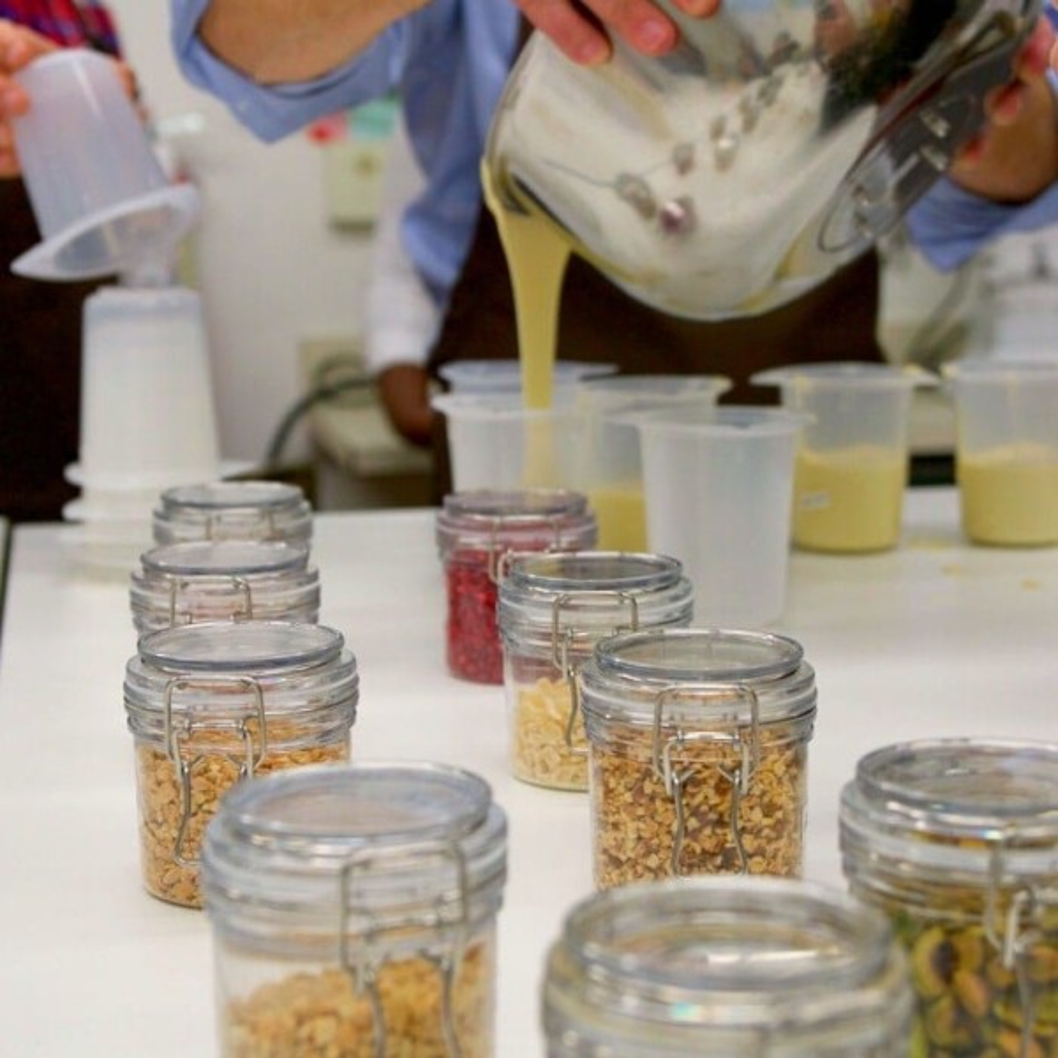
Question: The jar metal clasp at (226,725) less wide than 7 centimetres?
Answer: yes

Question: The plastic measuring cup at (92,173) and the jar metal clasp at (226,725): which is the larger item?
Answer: the plastic measuring cup

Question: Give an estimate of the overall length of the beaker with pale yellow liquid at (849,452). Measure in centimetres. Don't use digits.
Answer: thirteen centimetres

